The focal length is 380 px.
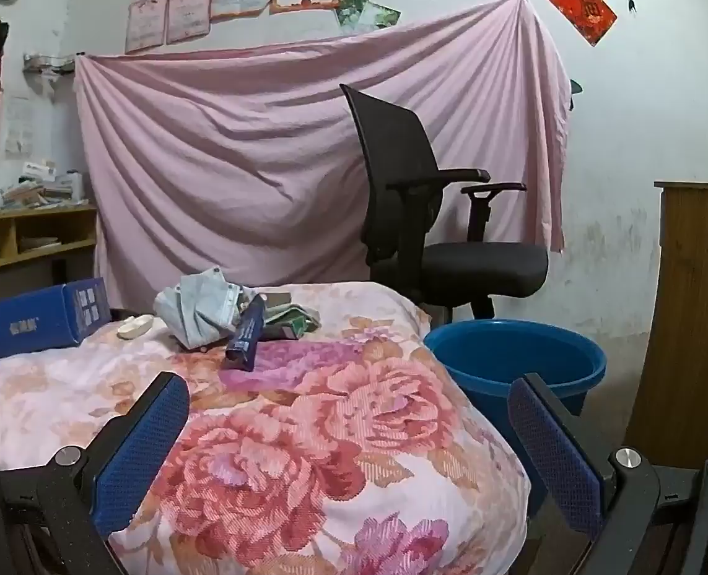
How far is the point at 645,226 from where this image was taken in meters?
1.419

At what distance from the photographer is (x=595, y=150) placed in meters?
1.342

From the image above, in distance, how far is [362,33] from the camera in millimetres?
1223

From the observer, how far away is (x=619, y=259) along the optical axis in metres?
1.450

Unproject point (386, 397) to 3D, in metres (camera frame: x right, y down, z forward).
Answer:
(0.026, 0.090, 0.300)

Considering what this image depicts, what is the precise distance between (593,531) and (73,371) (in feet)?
1.496

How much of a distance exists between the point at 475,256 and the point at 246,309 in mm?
678

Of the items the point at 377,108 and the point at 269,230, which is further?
the point at 269,230

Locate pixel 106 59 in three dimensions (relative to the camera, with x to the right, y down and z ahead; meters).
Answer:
(-1.023, -0.926, 1.114)

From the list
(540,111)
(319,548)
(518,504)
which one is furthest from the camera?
(540,111)

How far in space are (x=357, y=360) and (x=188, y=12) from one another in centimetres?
159.6

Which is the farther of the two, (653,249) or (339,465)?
(653,249)

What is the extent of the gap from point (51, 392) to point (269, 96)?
1238mm

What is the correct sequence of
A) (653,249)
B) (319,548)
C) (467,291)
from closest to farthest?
(319,548), (467,291), (653,249)

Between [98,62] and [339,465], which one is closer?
[339,465]

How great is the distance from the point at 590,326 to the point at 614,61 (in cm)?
127.5

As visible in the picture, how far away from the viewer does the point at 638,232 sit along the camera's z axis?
1425 mm

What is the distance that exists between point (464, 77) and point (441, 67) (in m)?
0.093

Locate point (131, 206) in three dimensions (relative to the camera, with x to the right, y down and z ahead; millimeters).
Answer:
(-839, -297, 1240)

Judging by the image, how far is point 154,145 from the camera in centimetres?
120.7

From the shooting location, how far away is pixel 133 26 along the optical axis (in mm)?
1154

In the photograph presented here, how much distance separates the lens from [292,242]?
132.5 cm

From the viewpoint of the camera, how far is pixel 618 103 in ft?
4.247
